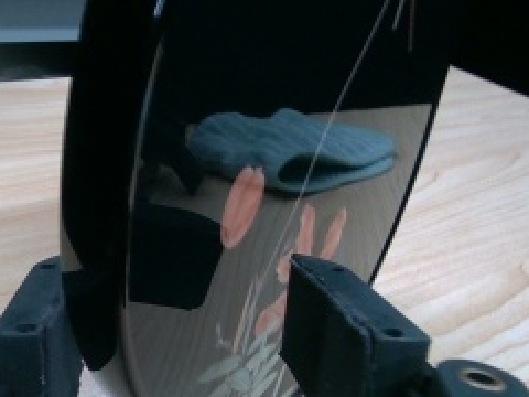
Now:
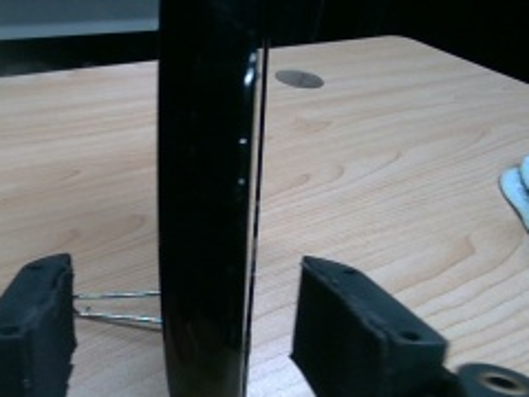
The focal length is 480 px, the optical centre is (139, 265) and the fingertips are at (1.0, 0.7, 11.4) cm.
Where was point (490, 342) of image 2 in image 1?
out of view
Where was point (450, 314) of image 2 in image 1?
[519, 352]
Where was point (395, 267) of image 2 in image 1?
[453, 299]
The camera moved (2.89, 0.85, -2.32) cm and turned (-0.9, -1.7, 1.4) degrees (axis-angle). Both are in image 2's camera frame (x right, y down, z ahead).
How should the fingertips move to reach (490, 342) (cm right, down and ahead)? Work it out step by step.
In image 1: out of view, so can't triangulate
Depth by eye ≈ 23.5 cm
Right of the camera ≈ 17.4 cm
Down from the camera ≈ 3.8 cm
From the fingertips = (right, down, depth) − fingertips = (17.4, 3.8, 23.5) − (1.0, 0.7, 11.4) = (16.4, 3.1, 12.1) cm
Would the fingertips close on that exact spot? no
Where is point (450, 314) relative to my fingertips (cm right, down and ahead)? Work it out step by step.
In image 1: (519, 352)
Lens distortion: small
With the camera's turn undone = (519, 352) rotated by (0.9, 1.7, -1.4) degrees = (544, 337)
Shift in x = 544 − 450 = 94 px
Pixels from centre = 544 − 139 = 405 px
Depth = (focal length × move right − pixels from centre × move ahead) ÷ shift = (480 × 2.89 − 405 × (-2.32)) ÷ 94 = (1387.2 − (-939.6)) ÷ 94 = 2326.8 ÷ 94 = 24.8 cm
Right of the camera = (x − centre x) × depth ÷ focal length = (450 − 139) × 24.8 ÷ 480 = 16.1 cm
Down from the camera = (y − centre y) × depth ÷ focal length = (314 − 265) × 24.8 ÷ 480 = 2.5 cm
From the fingertips = (right, down, depth) − fingertips = (16.1, 2.5, 24.8) − (1.0, 0.7, 11.4) = (15.1, 1.8, 13.4) cm
Would the fingertips close on that exact spot? no
